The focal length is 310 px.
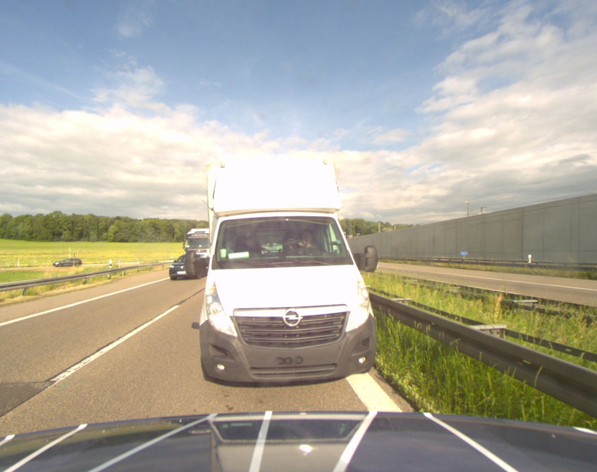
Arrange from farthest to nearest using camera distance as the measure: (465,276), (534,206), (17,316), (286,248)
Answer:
1. (534,206)
2. (465,276)
3. (17,316)
4. (286,248)

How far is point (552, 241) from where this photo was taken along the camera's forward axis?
2880cm

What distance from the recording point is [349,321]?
3120 mm

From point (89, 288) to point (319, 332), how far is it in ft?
54.7

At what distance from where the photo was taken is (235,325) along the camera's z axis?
2905mm

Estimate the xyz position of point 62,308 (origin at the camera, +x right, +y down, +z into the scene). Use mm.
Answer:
(-8174, 2477, 9740)

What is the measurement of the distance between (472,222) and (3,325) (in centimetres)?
4244

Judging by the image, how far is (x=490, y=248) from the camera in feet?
118

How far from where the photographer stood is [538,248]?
30.1 metres

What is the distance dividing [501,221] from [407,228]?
20810 millimetres

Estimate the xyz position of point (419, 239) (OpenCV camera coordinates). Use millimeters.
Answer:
(18694, 620, 50947)

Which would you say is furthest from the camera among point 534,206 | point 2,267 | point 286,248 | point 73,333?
point 2,267

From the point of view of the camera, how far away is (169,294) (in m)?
12.7

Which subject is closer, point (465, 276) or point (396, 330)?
point (396, 330)

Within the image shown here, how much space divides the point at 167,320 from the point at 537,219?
3381 centimetres

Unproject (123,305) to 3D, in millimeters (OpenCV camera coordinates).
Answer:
(-6086, 2395, 9998)

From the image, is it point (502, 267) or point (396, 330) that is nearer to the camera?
point (396, 330)

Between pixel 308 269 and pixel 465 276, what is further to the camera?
pixel 465 276

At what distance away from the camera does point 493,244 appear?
1399 inches

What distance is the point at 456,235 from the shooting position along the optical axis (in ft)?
138

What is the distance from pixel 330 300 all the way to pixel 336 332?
331 mm

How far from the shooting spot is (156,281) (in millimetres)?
18973

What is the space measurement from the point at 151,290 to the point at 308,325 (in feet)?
44.9
